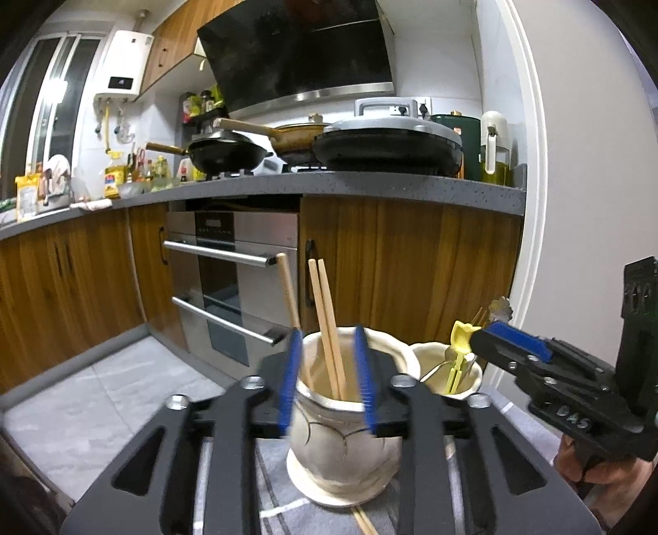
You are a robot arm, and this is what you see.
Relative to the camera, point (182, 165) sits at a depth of 51.4in.
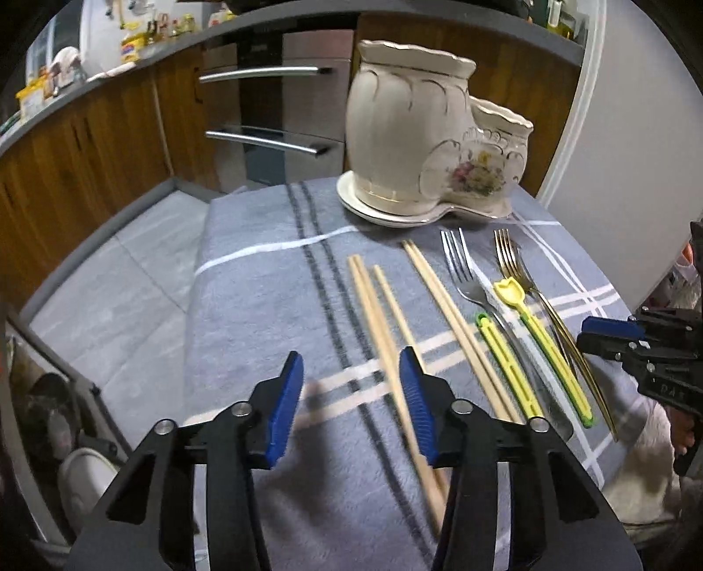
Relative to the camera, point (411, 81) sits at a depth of 5.1in.
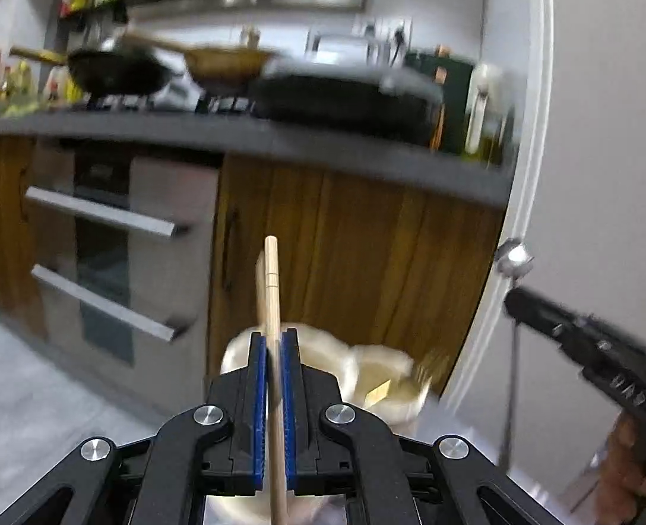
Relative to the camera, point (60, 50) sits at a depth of 43.9in.
